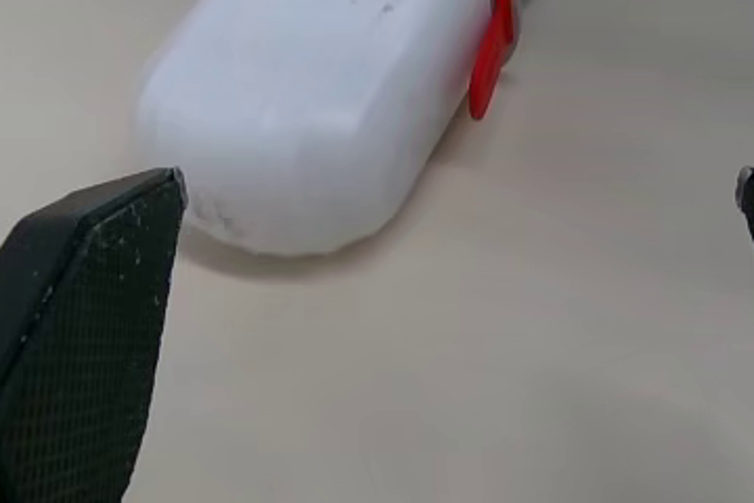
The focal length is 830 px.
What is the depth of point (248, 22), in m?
0.179
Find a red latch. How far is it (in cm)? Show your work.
Position in the image: (491, 55)
Edges: (473, 115), (510, 0)
Size in the image = √((510 − 473)² + (115 − 0)²) = 121 px
Actual size ≈ 2.8 cm
Depth = focal length × actual size / size in the image = 830 × 2.8 / 121 = 19.2 cm
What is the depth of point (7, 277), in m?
0.068
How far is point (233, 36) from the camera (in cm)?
17.7
